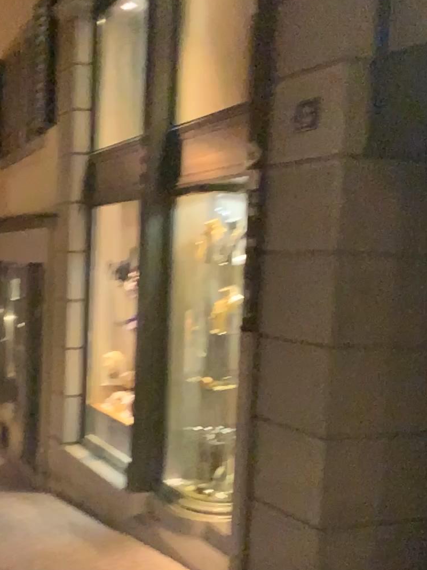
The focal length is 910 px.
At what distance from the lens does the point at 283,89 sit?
4.87m

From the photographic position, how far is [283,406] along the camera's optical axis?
496 cm

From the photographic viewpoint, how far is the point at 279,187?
4.93 meters

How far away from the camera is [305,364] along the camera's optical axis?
4806 mm

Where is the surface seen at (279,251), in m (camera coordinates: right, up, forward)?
(0.35, 0.17, 4.97)

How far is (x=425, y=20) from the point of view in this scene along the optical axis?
14.5 feet

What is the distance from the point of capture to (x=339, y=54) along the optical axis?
468cm

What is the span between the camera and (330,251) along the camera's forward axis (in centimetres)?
465

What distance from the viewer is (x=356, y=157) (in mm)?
4686

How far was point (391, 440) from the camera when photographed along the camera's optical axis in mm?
4921
